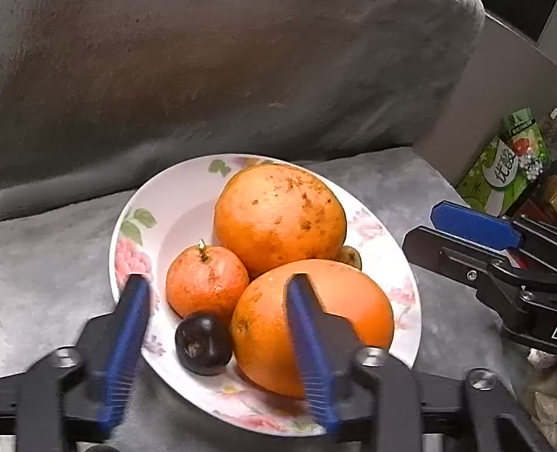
Compare the depth of the point at (271,36) and the floral plate at (132,244). Which is farther?
=> The point at (271,36).
Estimate the camera's range to the point at (499,332). [cm]
=> 26.9 centimeters.
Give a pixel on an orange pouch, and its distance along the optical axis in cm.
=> I can't find the orange pouch in this picture.
